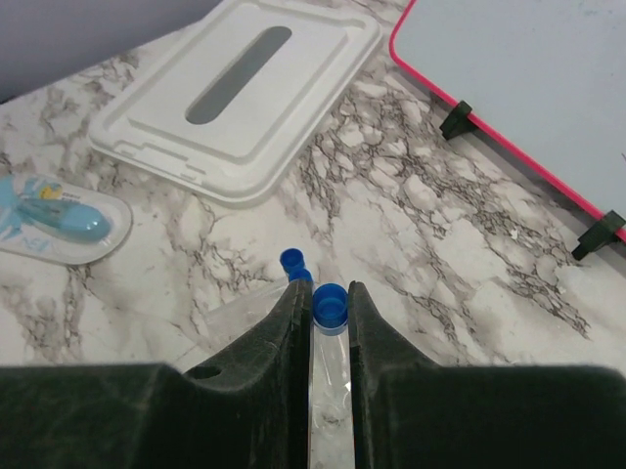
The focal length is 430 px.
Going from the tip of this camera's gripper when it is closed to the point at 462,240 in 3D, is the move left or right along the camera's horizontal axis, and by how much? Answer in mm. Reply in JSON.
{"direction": "right", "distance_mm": 112}

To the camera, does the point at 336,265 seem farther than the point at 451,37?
No

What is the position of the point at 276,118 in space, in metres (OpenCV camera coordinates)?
(-0.034, -0.110, 0.408)

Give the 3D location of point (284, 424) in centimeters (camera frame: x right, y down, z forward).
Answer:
(-0.5, 3.4, 7.5)

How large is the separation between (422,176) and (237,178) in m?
0.161

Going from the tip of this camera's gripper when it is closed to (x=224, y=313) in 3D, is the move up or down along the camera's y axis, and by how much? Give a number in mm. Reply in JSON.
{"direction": "down", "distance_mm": 39}

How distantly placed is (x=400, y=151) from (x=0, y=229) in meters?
0.365

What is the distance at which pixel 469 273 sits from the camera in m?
0.312

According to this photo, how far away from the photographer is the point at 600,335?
273mm

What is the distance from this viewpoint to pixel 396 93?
1.409 ft

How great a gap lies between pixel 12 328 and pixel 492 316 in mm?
362

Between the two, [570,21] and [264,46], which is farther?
[264,46]

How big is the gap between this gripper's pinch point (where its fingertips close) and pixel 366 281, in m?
0.176

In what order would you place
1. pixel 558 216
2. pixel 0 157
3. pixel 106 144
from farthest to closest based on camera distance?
pixel 0 157 > pixel 106 144 > pixel 558 216

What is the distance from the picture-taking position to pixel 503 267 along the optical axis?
310 mm

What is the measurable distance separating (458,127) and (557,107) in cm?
8.1

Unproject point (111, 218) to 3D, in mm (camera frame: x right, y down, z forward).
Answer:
(-175, -14, 383)

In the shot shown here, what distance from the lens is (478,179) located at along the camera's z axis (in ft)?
1.174

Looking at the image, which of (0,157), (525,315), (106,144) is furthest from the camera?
(0,157)

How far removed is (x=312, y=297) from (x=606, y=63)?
298 mm

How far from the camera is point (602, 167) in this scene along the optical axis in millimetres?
289

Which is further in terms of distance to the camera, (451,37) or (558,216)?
(451,37)

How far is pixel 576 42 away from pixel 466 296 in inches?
8.26

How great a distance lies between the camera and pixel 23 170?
43.8 cm

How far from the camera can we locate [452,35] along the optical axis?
1.245ft

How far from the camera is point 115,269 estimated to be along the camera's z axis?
0.359 meters

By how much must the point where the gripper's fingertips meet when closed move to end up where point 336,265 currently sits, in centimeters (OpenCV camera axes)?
(1.3, 0.4, 18.3)
